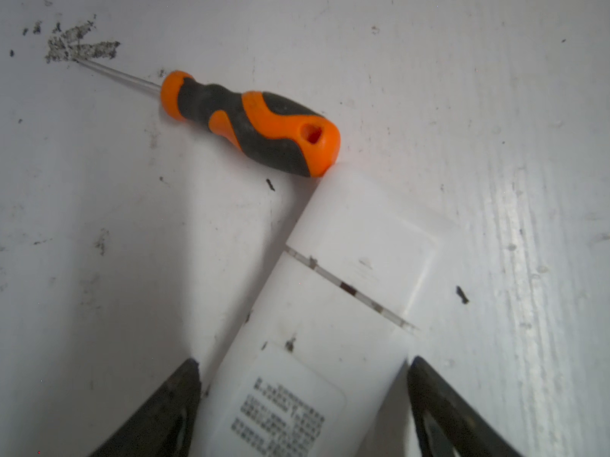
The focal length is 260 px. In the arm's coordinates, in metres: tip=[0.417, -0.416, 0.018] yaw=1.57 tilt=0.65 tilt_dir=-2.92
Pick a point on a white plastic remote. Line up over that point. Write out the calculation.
White plastic remote: at (333, 301)
Spot straight below the gripper: (300, 371)
Error right in the picture ≈ 0.013 m
Error up in the picture ≈ 0.025 m
Picture right, in the arm's axes = (cos(yaw), sin(yaw)) = (cos(1.57), sin(1.57)) = (0.001, 1.000)
Picture up, in the arm's axes = (-sin(yaw), cos(yaw)) = (-1.000, 0.001)
Move = error right × picture right + error up × picture up = 0.013 × (0.001, 1.000) + 0.025 × (-1.000, 0.001) = (-0.025, 0.013) m
Goal = tip + move = (0.417, -0.416) + (-0.025, 0.013) = (0.392, -0.403) m
Distance to move = √((-0.025)² + 0.013²) = 0.028 m
Already lined up (within 0.02 m)? 0.028 ≥ 0.02, so no
